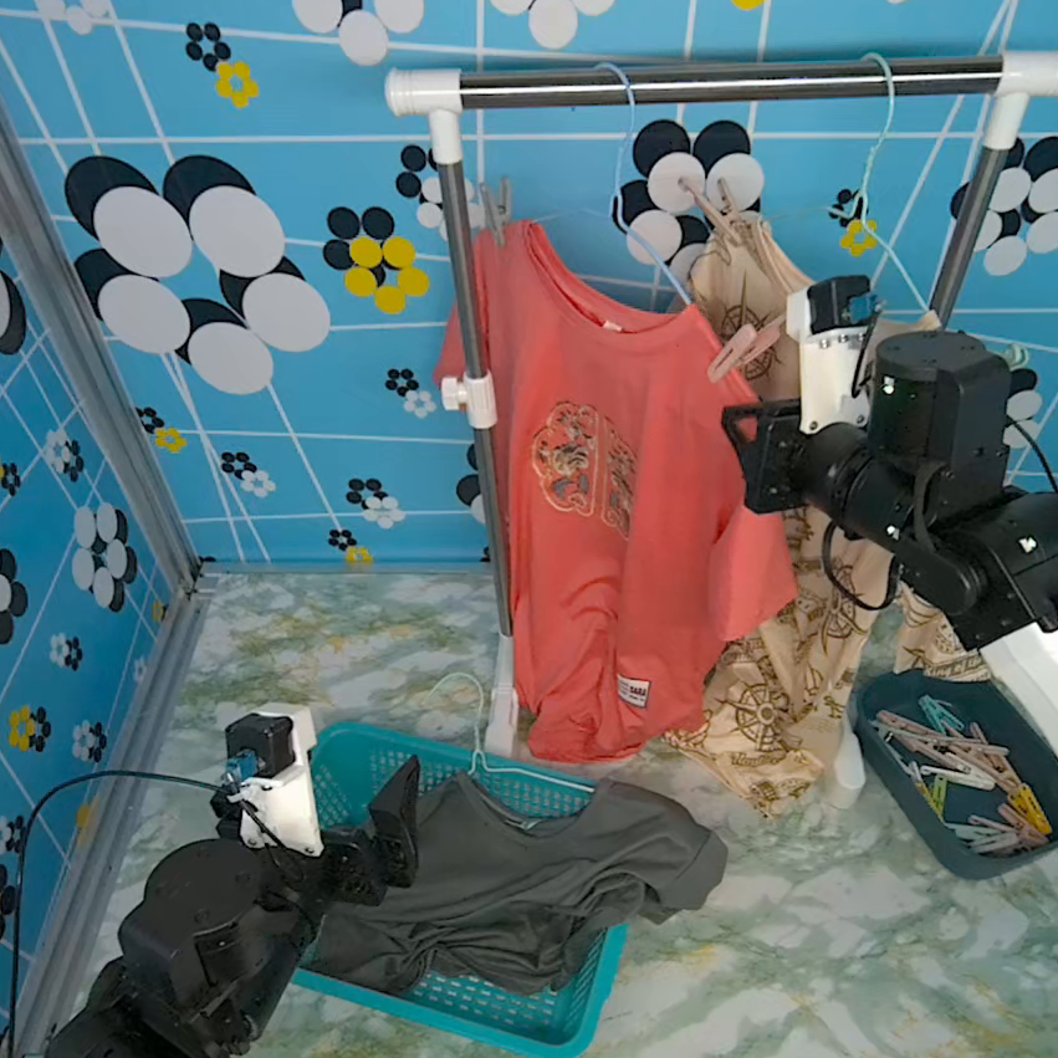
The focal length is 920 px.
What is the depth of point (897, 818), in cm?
99.2
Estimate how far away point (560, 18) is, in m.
0.788
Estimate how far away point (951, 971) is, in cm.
88.6
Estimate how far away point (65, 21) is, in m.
0.779
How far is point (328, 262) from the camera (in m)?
0.947
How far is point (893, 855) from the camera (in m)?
0.967
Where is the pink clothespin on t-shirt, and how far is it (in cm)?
(731, 218), 82.1 cm
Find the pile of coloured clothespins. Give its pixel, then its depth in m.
(960, 773), 1.015 m
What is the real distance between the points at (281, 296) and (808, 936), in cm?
85.9
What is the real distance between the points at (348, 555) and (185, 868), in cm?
83.5
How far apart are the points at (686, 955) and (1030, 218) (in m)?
0.806
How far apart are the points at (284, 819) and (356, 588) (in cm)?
69.1
